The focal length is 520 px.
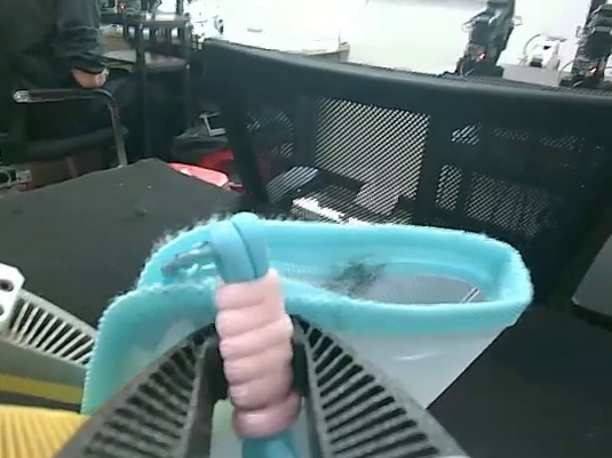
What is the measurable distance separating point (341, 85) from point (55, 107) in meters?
1.271

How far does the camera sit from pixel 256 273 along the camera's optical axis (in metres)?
0.117

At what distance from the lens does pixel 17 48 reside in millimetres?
1410

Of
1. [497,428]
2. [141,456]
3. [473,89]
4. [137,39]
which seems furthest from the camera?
[137,39]

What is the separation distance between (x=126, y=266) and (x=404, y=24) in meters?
1.940

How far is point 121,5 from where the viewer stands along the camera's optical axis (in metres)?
1.652

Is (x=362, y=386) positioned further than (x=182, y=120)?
No

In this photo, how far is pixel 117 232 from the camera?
57.9cm

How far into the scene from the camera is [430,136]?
1.717 feet

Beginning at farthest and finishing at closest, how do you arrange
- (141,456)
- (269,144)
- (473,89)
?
(269,144), (473,89), (141,456)

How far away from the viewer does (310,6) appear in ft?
7.473

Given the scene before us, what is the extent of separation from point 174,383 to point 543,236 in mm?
501

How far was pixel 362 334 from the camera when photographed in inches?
5.64

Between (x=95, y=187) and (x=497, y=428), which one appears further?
(x=95, y=187)

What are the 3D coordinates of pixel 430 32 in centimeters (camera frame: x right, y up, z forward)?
(49.9, 78.9, 210.9)

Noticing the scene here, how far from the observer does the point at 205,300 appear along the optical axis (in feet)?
0.456

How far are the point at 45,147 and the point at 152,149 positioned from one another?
325mm

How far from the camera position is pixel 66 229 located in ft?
1.915

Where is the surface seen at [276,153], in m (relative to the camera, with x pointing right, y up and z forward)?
(-0.037, 0.094, 0.643)

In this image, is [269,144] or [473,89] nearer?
[473,89]

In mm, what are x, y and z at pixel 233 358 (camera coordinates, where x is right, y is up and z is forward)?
(-15, -28, 110)

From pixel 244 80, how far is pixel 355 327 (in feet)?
1.647

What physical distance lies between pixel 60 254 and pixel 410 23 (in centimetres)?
194.0
